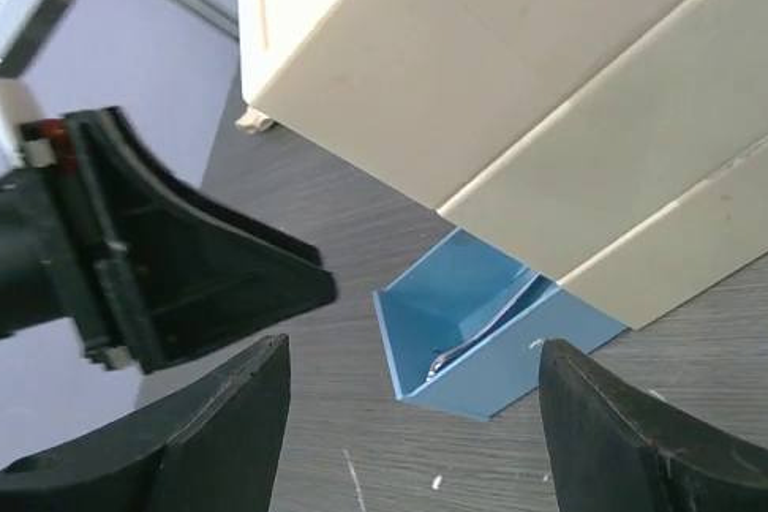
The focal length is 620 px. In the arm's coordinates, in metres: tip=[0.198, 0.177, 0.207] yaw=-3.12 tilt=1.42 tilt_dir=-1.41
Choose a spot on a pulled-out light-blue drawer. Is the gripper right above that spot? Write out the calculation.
Pulled-out light-blue drawer: pixel (463, 282)
Spot straight below the gripper: (722, 467)
Gap right in the image ~ -0.109 m
Gap up in the image ~ 0.116 m
Image right, in the arm's axes = (cos(yaw), sin(yaw)) = (cos(-3.12), sin(-3.12)) = (-1.000, -0.022)
Image up, in the arm's axes = (-sin(yaw), cos(yaw)) = (0.022, -1.000)
Move = gap right * image right + gap up * image up = -0.109 * (-1.000, -0.022) + 0.116 * (0.022, -1.000) = (0.112, -0.114) m
Goal = tip + move = (0.198, 0.177) + (0.112, -0.114) = (0.310, 0.063) m
Distance to move = sqrt(0.112**2 + (-0.114)**2) = 0.160 m
Lined up (within 0.02 m)? 0.160 >= 0.02, so no
